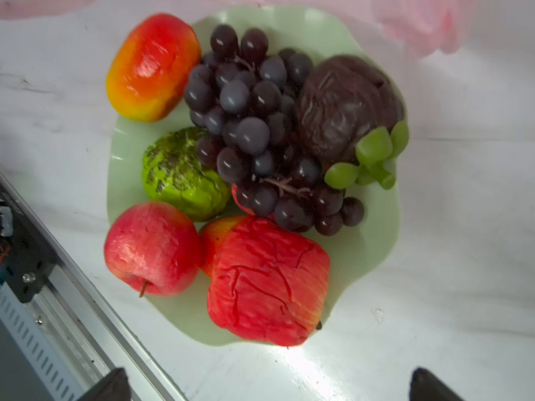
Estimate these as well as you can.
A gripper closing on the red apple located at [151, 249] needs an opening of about 60 millimeters.
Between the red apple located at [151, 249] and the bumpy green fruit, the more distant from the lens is the bumpy green fruit.
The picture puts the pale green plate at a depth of 193 millimeters.
